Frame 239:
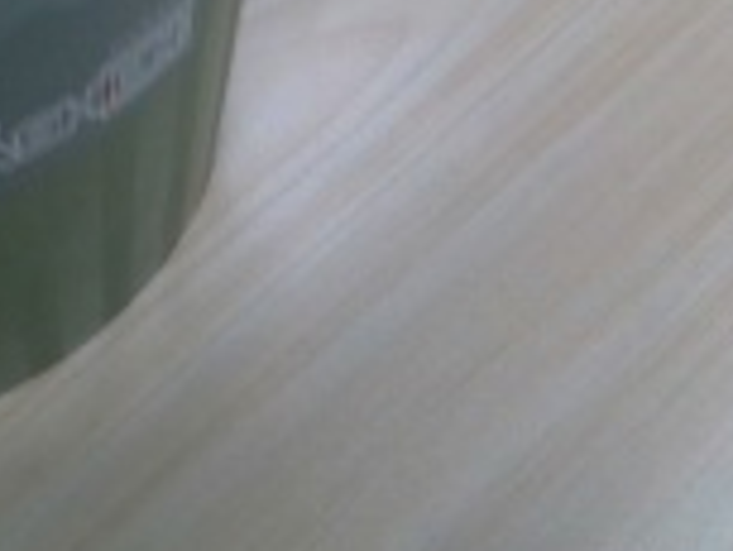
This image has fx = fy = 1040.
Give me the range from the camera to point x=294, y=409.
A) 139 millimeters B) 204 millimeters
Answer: B
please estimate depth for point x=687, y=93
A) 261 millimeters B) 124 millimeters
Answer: A
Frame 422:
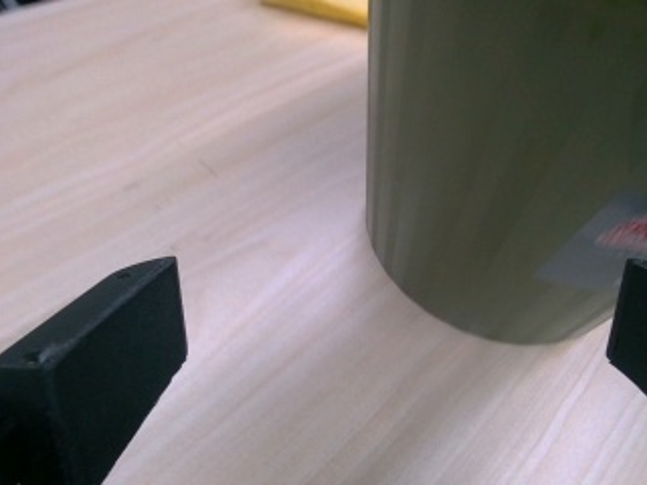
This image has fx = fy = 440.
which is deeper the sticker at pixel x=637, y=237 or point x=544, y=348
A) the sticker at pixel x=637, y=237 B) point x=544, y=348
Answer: B
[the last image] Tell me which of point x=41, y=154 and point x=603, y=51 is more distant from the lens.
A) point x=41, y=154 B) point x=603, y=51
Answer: A
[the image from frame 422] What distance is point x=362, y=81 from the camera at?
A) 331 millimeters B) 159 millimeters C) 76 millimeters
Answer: A
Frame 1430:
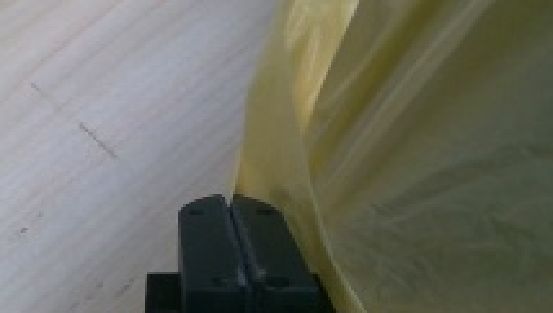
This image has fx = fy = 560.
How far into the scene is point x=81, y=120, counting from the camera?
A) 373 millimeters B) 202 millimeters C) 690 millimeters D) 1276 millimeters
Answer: B
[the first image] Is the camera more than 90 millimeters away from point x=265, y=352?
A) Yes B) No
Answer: A
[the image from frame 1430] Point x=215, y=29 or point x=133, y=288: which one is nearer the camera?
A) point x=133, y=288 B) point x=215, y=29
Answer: A
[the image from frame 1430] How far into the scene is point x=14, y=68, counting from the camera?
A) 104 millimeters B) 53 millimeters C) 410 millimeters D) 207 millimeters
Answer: D
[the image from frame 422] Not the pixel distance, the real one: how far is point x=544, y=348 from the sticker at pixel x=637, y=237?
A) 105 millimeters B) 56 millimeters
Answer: A
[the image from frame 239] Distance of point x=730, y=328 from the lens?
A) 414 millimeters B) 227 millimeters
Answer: B
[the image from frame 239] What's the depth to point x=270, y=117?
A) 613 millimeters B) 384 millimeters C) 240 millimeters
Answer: C
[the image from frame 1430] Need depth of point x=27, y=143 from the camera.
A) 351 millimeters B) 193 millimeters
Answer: B
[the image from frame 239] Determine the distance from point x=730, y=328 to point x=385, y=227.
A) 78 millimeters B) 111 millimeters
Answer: A
